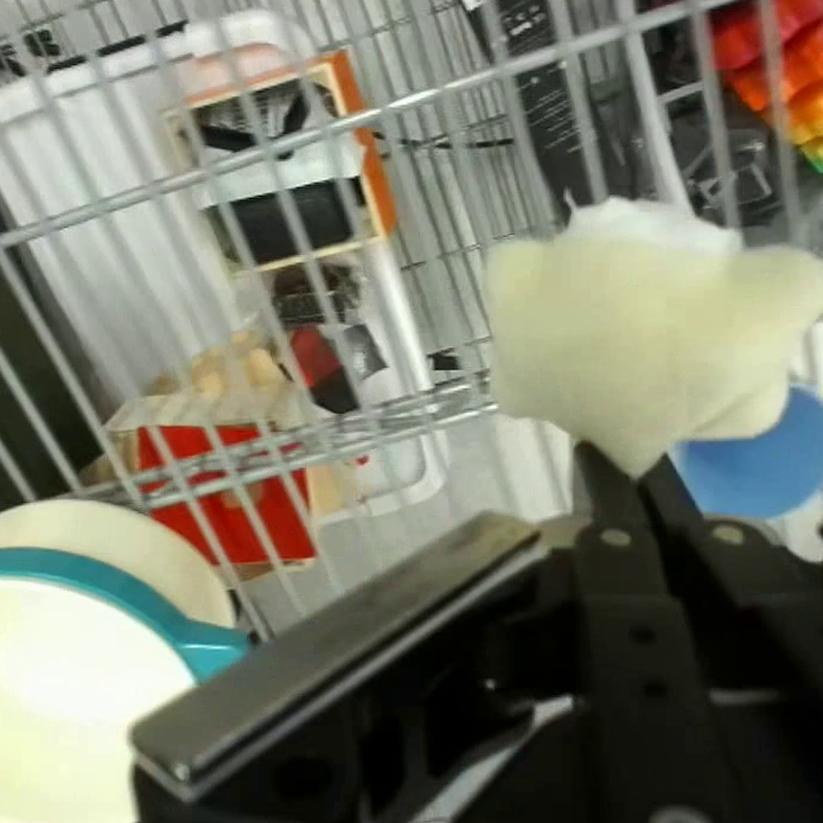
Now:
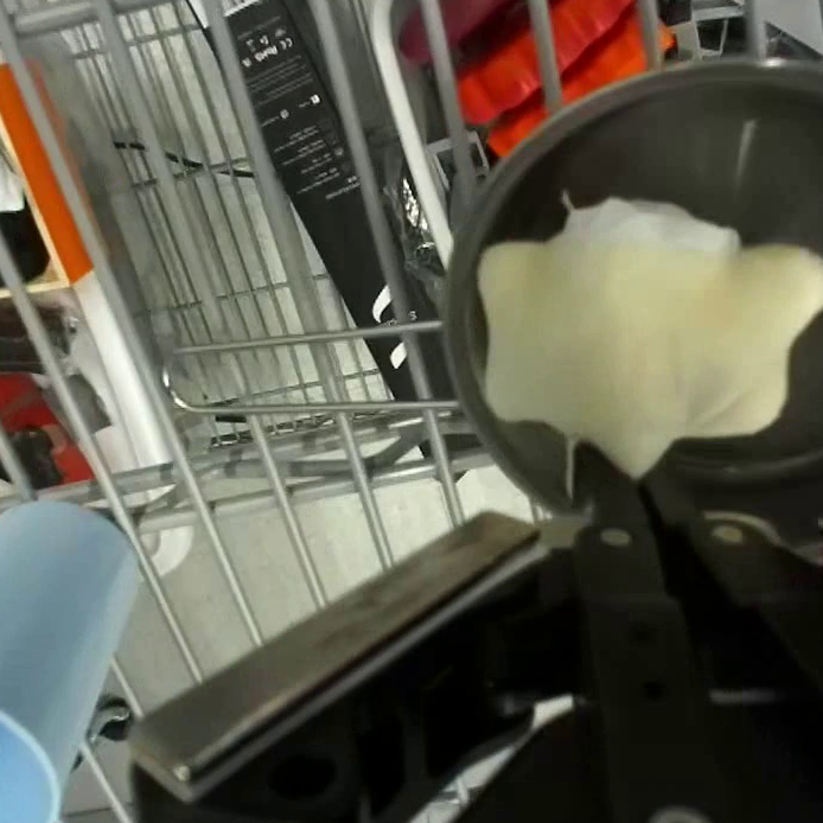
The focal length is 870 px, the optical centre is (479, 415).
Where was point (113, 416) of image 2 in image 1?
[388, 360]
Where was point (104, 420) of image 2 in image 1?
[380, 363]
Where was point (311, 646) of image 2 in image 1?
on the gripper
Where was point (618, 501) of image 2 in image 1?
on the gripper
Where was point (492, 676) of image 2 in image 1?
on the gripper
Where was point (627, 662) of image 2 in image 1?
on the gripper
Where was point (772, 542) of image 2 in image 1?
on the gripper
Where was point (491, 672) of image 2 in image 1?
on the gripper
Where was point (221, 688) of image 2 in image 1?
on the gripper
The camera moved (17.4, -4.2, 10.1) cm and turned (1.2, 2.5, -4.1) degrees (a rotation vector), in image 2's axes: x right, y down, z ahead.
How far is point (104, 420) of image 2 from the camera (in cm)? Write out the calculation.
Match in image 1: (380, 363)
Lens distortion: small
Corrected for the turn = (380, 363) rotated by (-1.2, -2.5, 4.1) degrees = (345, 373)
Parallax in x = 345 − 104 = 241 px
Pixels from centre = 345 − 479 = -134 px
Depth = (focal length × move right − pixels from centre × move ahead) / parallax = (870 × 17.4 − (-134) × 10.1) / 241 = (15138 − (-1353.4)) / 241 = 16491.4 / 241 = 68.4 cm
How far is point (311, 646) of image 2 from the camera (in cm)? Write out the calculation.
Match in image 1: it moves with the camera, so can't triangulate
Depth ≈ 10.1 cm
